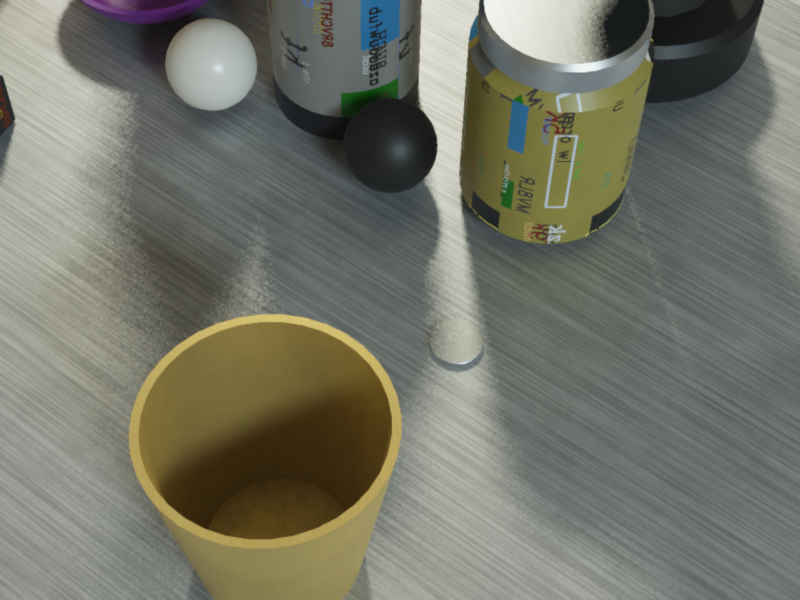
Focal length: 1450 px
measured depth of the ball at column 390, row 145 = 59.1 centimeters
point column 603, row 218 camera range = 60.0 centimeters
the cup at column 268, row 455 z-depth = 52.5 centimeters
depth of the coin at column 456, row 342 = 57.5 centimeters
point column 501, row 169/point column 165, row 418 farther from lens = point column 501, row 169
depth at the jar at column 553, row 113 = 53.7 centimeters
